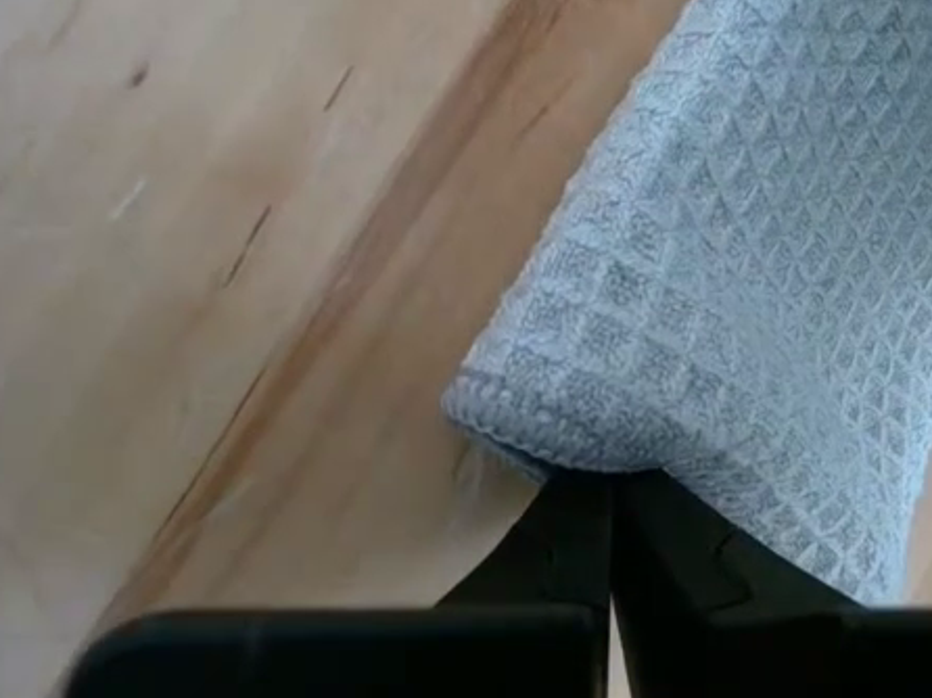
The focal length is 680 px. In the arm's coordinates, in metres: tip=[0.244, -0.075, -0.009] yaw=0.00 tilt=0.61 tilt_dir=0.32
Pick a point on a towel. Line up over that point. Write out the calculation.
Towel: at (573, 446)
Where the gripper would land: (595, 477)
Offset right in the picture ≈ -0.015 m
Offset up in the picture ≈ 0.012 m
Picture right, in the arm's axes = (cos(yaw), sin(yaw)) = (cos(0.00), sin(0.00)) = (1.000, 0.000)
Picture up, in the arm's axes = (-sin(yaw), cos(yaw)) = (0.000, 1.000)
Move = offset right * picture right + offset up * picture up = -0.015 * (1.000, 0.000) + 0.012 * (0.000, 1.000) = (-0.015, 0.012) m
Goal = tip + move = (0.244, -0.075) + (-0.015, 0.012) = (0.229, -0.063) m
Length of the move = sqrt((-0.015)^2 + 0.012^2) = 0.019 m
Lined up before moving (within 0.02 m)? 0.019 < 0.02, so yes
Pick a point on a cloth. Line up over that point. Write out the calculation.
Cloth: at (811, 230)
Where the gripper would land: (595, 477)
Offset right in the picture ≈ 0.037 m
Offset up in the picture ≈ 0.041 m
Picture right, in the arm's axes = (cos(yaw), sin(yaw)) = (cos(0.00), sin(0.00)) = (1.000, 0.000)
Picture up, in the arm's axes = (-sin(yaw), cos(yaw)) = (0.000, 1.000)
Move = offset right * picture right + offset up * picture up = 0.037 * (1.000, 0.000) + 0.041 * (0.000, 1.000) = (0.037, 0.041) m
Goal = tip + move = (0.244, -0.075) + (0.037, 0.041) = (0.281, -0.034) m
Length of the move = sqrt(0.037^2 + 0.041^2) = 0.055 m
Lined up before moving (within 0.02 m)? 0.055 >= 0.02, so no
